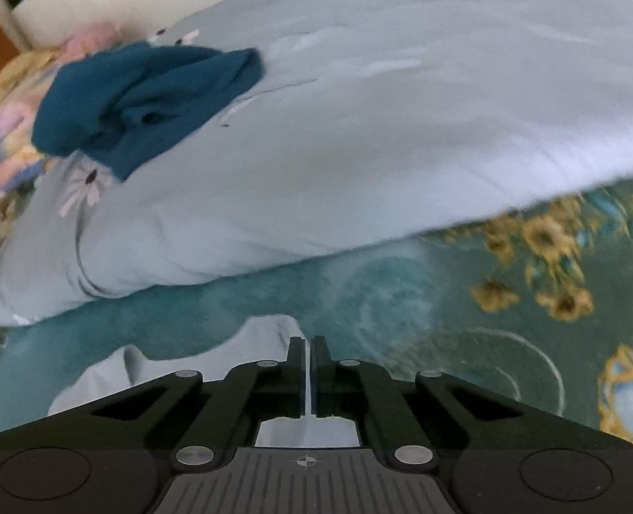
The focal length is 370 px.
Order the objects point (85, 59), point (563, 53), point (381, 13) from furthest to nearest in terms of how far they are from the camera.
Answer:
point (381, 13)
point (85, 59)
point (563, 53)

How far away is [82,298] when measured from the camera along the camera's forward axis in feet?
1.103

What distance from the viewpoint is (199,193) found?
1.047ft

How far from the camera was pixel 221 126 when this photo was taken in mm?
396

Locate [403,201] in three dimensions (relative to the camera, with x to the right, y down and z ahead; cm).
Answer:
(6.4, -4.0, 26.3)

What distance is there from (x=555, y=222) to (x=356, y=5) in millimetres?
526

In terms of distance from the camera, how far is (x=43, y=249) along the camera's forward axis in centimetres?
36.6

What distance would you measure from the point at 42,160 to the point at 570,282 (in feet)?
3.172

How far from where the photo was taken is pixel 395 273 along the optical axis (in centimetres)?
26.5

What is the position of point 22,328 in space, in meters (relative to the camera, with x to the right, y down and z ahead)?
(-0.397, 0.096, 0.378)

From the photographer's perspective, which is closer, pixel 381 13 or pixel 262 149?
pixel 262 149

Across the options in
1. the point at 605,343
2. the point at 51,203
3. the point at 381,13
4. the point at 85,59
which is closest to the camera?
the point at 605,343

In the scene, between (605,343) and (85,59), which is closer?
(605,343)

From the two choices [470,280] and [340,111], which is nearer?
[470,280]

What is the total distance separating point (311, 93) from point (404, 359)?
0.297 m

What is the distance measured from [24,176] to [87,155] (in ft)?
1.361

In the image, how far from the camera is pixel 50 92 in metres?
0.373

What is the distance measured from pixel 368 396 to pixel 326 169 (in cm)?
23.4

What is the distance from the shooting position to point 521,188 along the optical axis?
24.5 cm

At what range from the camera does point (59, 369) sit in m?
0.316

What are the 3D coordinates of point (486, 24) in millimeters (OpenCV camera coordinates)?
(228, -309, 382)

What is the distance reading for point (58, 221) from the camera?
15.52 inches

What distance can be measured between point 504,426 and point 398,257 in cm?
21.5
